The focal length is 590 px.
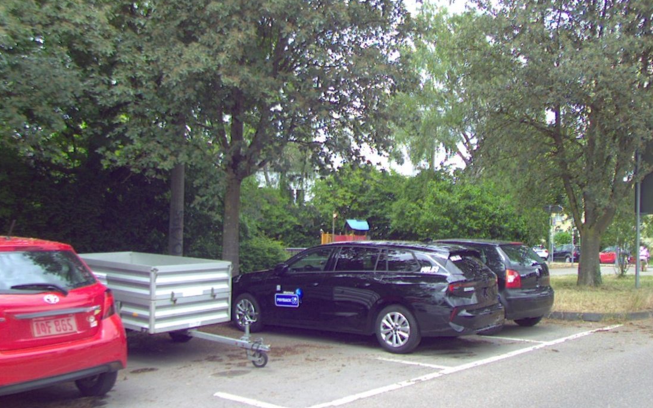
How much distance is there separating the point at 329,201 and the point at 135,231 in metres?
20.2

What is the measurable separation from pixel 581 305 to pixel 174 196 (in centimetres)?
962

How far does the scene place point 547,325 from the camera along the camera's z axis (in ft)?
33.0

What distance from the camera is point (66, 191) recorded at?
13932 millimetres

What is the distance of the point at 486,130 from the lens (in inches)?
586

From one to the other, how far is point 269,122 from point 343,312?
4.69 meters

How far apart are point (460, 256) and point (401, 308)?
3.30 feet

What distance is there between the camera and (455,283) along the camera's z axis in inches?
296

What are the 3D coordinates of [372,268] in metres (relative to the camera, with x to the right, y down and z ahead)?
(0.62, 0.84, 8.10)

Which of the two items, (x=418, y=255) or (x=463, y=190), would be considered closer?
(x=418, y=255)

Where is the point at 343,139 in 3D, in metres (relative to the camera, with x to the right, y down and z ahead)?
(0.37, -1.35, 13.12)

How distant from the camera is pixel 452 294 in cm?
749

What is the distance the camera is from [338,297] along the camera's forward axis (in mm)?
8554

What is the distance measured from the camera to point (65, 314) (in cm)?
480

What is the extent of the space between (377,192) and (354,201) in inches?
66.6

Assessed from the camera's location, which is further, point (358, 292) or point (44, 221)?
point (44, 221)

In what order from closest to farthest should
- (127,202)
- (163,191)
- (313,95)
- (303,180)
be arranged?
(313,95)
(303,180)
(127,202)
(163,191)

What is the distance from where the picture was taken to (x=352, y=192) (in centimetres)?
3399

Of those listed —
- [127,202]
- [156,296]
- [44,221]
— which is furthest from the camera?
[127,202]

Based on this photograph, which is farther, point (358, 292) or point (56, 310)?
point (358, 292)

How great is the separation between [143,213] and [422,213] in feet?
41.8

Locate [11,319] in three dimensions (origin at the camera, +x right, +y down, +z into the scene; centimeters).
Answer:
(-247, 87, 447)

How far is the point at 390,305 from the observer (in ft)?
25.6
